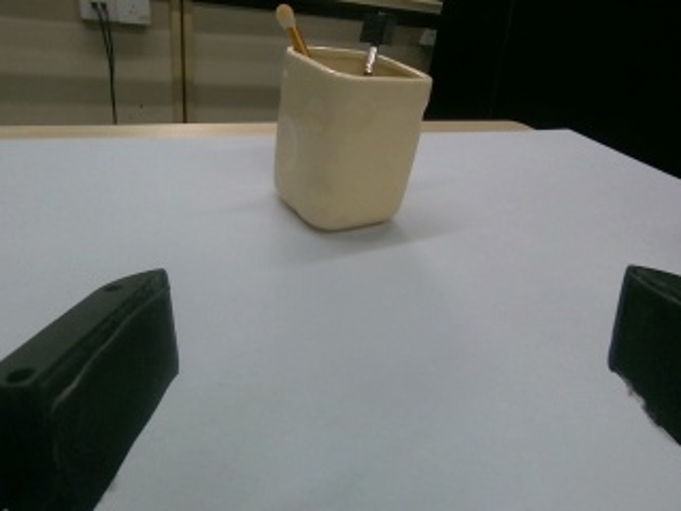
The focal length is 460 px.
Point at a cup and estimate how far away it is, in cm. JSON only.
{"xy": [350, 137], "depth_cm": 28.8}
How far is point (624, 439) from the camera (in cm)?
21.8
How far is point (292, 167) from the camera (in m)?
0.326
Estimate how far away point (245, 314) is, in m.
0.248
